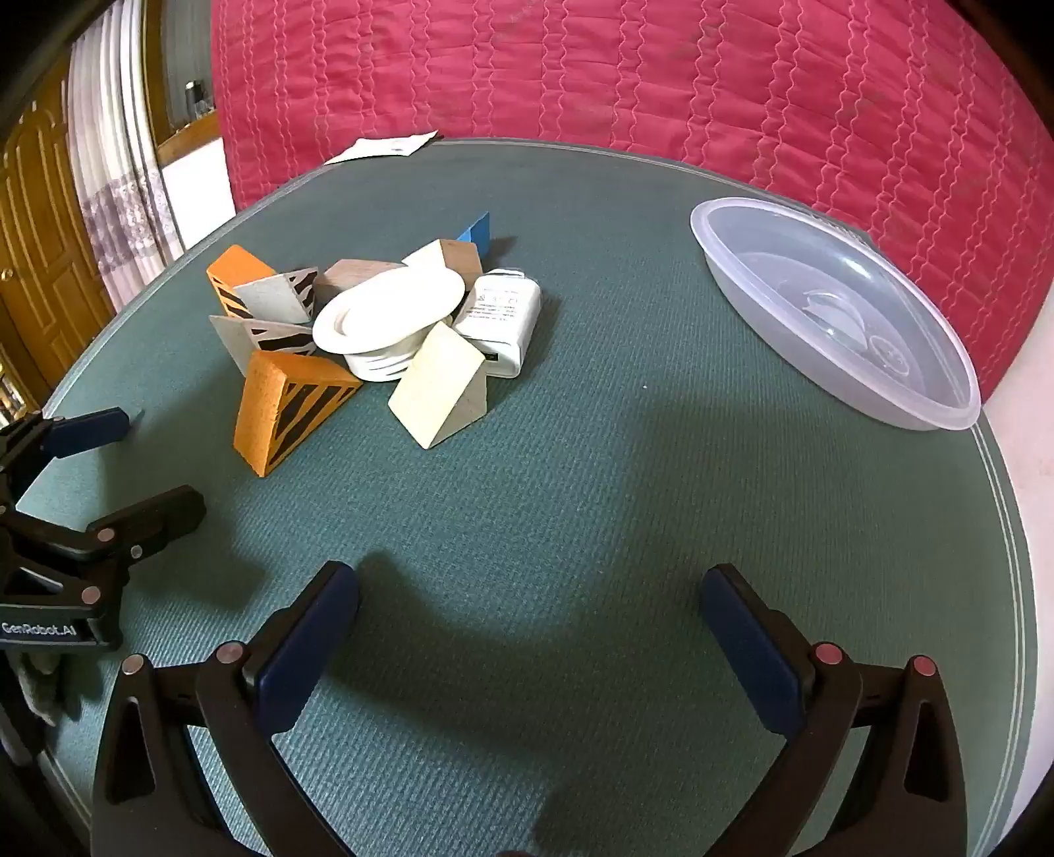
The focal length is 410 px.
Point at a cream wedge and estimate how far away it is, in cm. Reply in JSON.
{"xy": [442, 386], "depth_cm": 13.9}
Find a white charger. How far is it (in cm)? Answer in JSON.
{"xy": [501, 317], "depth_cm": 15.4}
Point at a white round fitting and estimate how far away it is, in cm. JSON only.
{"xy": [389, 317], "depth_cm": 14.8}
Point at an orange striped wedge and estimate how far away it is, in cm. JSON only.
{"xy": [284, 409], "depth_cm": 12.9}
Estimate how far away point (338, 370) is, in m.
0.153
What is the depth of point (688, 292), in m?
0.207
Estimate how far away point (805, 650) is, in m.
0.061
